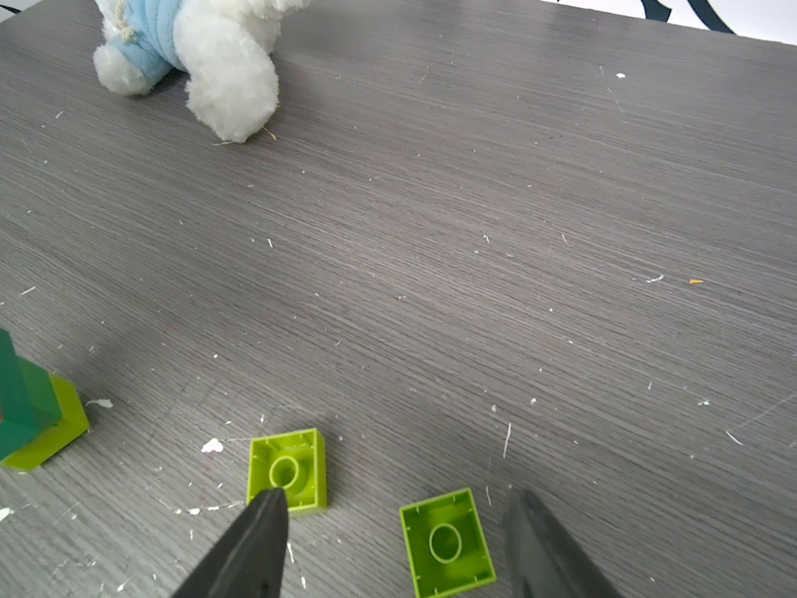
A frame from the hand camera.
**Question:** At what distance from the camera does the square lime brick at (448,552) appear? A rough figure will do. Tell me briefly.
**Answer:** It's about 158 mm away.

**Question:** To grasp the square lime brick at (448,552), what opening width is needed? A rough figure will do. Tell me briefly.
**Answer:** About 32 mm across.

